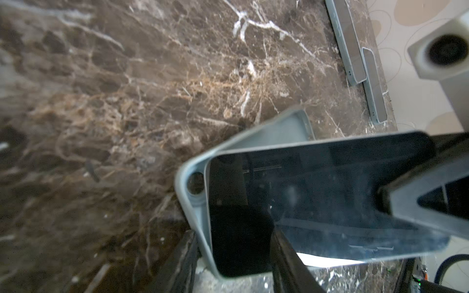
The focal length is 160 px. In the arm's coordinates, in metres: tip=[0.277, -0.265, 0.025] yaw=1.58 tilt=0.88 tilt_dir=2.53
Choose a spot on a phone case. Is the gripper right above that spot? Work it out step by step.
Phone case: at (188, 215)
Spot straight below the gripper: (228, 239)
Offset right in the image ≈ -0.020 m
Offset up in the image ≈ 0.013 m
Image right, in the arm's axes = (cos(yaw), sin(yaw)) = (cos(1.58), sin(1.58)) = (-0.009, 1.000)
Image up, in the arm's axes = (-sin(yaw), cos(yaw)) = (-1.000, -0.009)
Move = offset right × image right + offset up × image up = -0.020 × (-0.009, 1.000) + 0.013 × (-1.000, -0.009) = (-0.013, -0.020) m
New position = tip + move = (0.277, -0.265) + (-0.013, -0.020) = (0.264, -0.285) m
Distance to move = √((-0.013)² + (-0.020)²) = 0.024 m
Lined up (within 0.02 m)? 0.024 ≥ 0.02, so no
